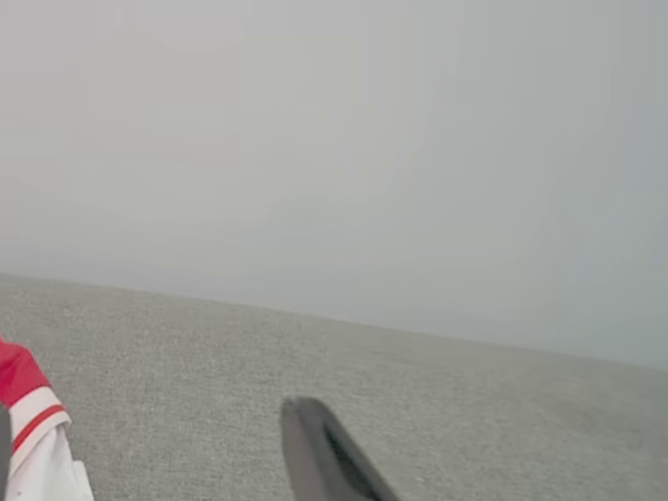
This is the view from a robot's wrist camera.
The image puts the surface at (37, 331) at a depth of 372 mm.
The distance between the lens and the surface at (623, 398) is 468 mm.
Of the surface at (409, 377) and the surface at (100, 58), the one nearer the lens is the surface at (409, 377).
